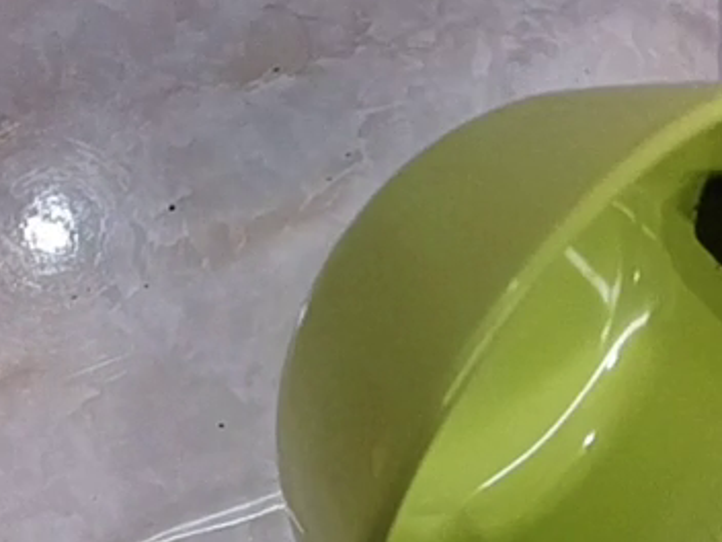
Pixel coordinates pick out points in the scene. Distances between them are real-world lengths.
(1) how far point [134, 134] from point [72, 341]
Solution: 7cm.
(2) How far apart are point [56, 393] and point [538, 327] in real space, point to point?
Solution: 15cm.
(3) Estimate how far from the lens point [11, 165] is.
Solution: 21cm.
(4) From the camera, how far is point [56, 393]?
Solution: 21cm.
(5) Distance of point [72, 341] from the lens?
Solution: 21cm.
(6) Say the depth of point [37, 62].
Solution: 21cm.
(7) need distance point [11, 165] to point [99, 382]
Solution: 7cm.
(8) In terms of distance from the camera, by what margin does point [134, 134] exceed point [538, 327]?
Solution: 8cm.
